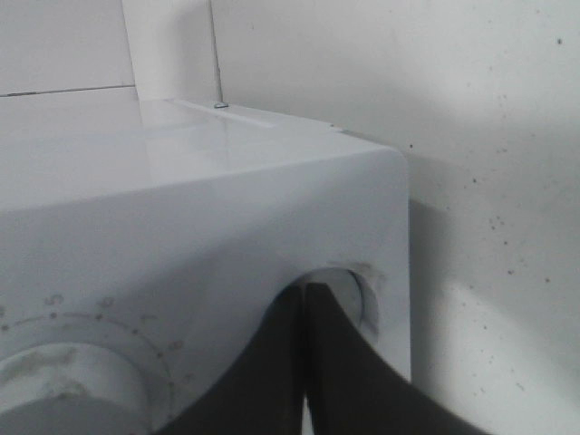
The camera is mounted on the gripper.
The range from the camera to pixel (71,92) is 78cm.
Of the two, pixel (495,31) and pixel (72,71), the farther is pixel (72,71).
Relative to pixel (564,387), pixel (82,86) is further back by 68cm.
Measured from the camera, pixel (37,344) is 9cm away.
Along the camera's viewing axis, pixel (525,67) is 10cm out.
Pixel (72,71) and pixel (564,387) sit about 83cm from each other.
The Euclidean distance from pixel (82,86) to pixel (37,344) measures 79cm.
